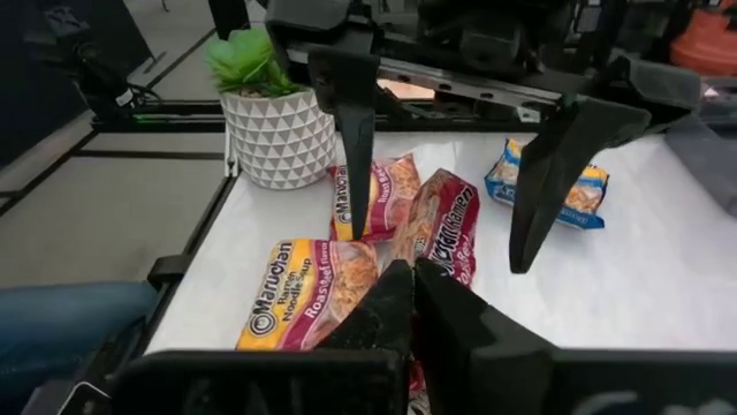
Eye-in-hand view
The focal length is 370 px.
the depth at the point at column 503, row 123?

54.2 cm

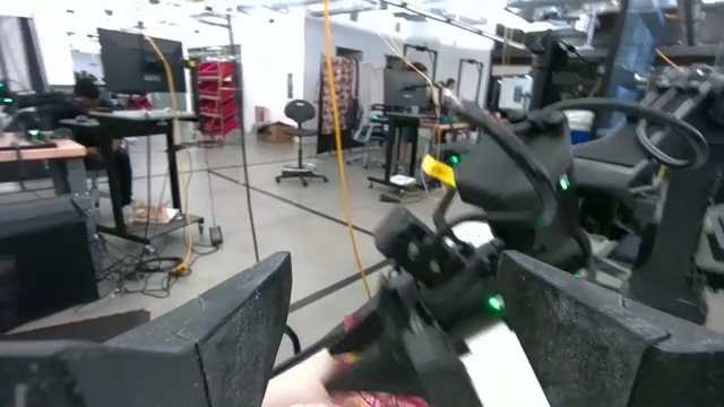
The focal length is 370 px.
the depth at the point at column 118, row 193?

261.0 cm

